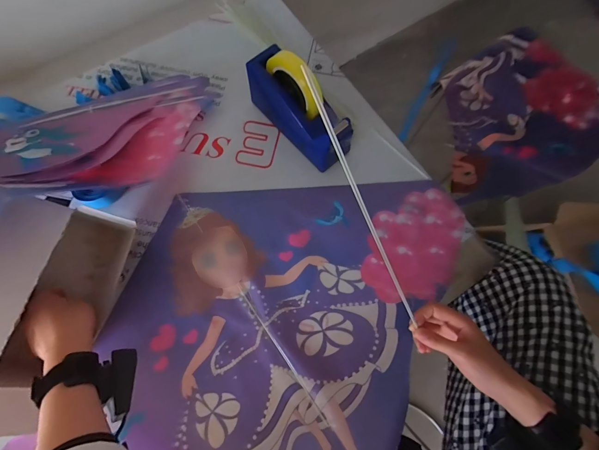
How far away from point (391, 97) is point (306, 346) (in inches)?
49.93

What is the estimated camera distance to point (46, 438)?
0.848 feet

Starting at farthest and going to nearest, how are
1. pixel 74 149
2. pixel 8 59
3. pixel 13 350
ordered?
pixel 8 59 > pixel 74 149 > pixel 13 350

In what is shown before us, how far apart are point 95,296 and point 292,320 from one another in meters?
0.305

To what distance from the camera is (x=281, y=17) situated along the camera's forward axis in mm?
642

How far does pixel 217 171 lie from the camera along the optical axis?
0.538 meters

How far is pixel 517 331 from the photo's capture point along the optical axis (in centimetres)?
41.2

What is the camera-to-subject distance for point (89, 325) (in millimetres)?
346

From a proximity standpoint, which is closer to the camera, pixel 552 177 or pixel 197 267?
pixel 197 267

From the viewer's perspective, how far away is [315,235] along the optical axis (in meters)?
0.501

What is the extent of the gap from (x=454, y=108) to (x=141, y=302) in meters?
0.729

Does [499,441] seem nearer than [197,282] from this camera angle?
Yes

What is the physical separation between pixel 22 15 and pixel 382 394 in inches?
37.63

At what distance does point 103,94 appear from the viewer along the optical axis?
1.830 feet

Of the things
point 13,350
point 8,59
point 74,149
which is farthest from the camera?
point 8,59

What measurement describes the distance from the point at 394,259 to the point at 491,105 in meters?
0.441

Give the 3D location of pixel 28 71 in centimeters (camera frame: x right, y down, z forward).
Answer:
(-57.7, -32.8, 62.9)

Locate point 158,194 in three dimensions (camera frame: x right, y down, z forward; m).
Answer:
(-0.238, -0.052, 0.498)

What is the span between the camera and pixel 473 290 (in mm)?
479

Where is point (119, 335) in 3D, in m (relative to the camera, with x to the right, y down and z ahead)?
(-0.273, 0.167, 0.446)

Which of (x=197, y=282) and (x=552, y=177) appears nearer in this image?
(x=197, y=282)

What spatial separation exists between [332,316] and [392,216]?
7.82 inches

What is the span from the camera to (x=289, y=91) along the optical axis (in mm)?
480
